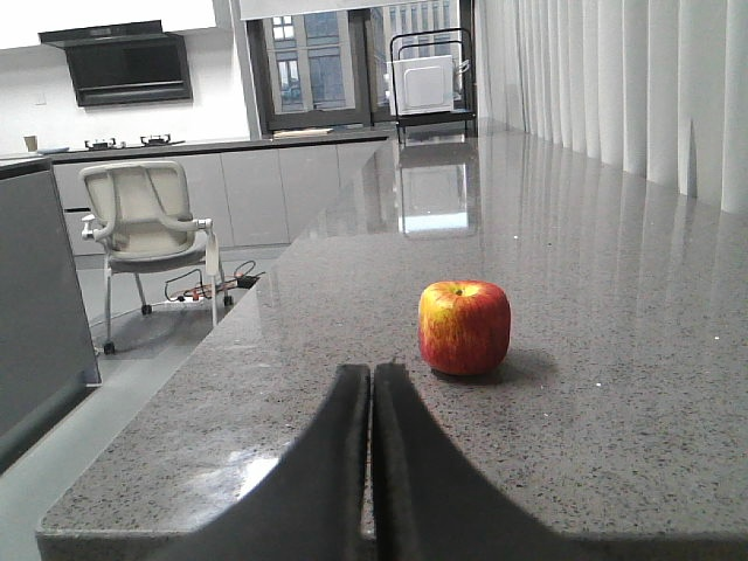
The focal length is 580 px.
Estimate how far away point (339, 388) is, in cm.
11.0
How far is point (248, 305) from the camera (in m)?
0.641
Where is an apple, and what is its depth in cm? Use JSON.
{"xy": [463, 314], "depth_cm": 40.3}
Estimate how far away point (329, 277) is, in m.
0.714
